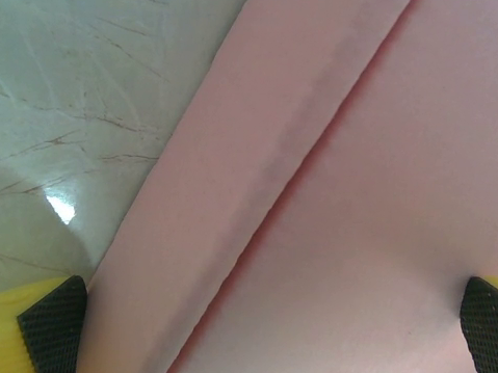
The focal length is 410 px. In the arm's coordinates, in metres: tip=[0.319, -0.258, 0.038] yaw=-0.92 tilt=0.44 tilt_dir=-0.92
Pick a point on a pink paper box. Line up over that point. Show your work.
Pink paper box: pixel (397, 115)
Going straight down, the gripper lands at: (274, 298)
Offset right in the picture ~ 0.021 m
Offset up in the picture ~ 0.044 m
Picture right, in the arm's axes = (cos(yaw), sin(yaw)) = (cos(-0.92), sin(-0.92)) = (0.606, -0.796)
Picture up, in the arm's axes = (-sin(yaw), cos(yaw)) = (0.796, 0.606)
Move = offset right * picture right + offset up * picture up = 0.021 * (0.606, -0.796) + 0.044 * (0.796, 0.606) = (0.048, 0.010) m
New position = tip + move = (0.319, -0.258) + (0.048, 0.010) = (0.367, -0.248) m
Length of the move = sqrt(0.048**2 + 0.010**2) = 0.049 m
Lined up before the move (within 0.02 m)? 0.049 >= 0.02, so no
